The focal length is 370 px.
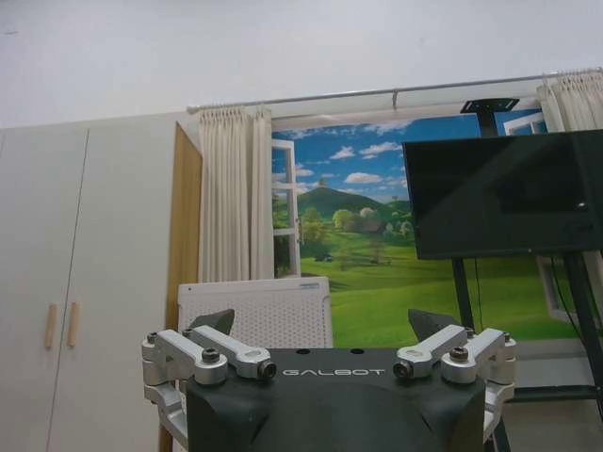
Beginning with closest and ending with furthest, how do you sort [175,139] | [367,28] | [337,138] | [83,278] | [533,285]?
1. [83,278]
2. [175,139]
3. [533,285]
4. [337,138]
5. [367,28]

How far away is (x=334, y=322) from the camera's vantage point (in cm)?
179.7

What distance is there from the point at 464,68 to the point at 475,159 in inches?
31.01

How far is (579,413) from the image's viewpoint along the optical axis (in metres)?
1.61

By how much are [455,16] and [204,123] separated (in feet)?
5.45

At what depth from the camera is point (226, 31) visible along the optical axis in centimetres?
238.2

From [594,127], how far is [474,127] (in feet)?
1.80

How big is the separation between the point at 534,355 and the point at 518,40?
1.78 meters

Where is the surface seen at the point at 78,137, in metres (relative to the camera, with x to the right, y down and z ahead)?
(-0.976, -0.414, 1.620)

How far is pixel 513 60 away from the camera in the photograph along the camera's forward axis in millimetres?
2129

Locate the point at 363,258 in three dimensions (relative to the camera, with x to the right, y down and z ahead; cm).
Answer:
(31.4, 13.4, 187.6)

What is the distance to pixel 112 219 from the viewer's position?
4.922 ft

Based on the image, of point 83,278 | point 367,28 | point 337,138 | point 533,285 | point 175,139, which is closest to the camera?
point 83,278

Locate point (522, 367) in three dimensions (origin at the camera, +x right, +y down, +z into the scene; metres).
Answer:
(1.009, 0.618, 1.673)

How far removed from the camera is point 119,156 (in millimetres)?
1581

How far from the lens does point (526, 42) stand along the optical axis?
215.3cm

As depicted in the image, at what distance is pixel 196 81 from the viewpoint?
2.29 m

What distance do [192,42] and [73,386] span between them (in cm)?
206.8

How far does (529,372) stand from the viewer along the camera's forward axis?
5.476 ft

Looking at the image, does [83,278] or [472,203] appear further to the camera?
[472,203]

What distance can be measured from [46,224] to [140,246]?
16.64 inches

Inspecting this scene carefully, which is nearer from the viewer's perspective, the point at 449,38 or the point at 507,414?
the point at 507,414

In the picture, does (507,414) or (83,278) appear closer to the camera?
(83,278)
